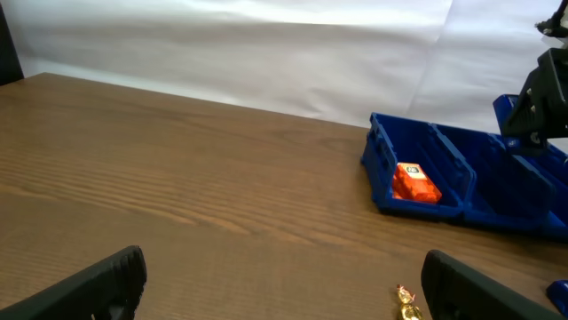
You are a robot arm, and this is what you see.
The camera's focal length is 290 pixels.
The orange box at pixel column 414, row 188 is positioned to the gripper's right.
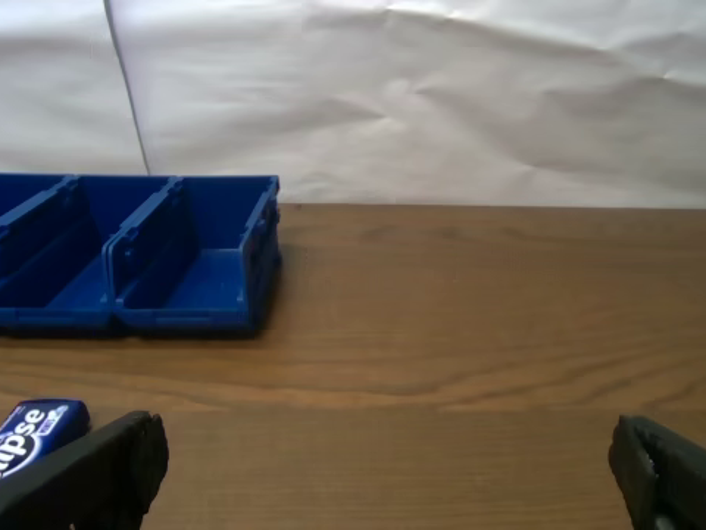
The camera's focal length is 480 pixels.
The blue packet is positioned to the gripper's left.
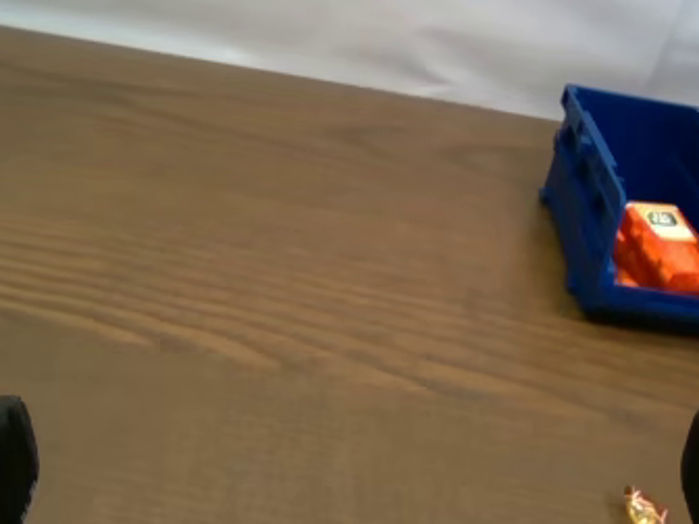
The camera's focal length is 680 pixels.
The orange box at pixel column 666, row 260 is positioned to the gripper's right.
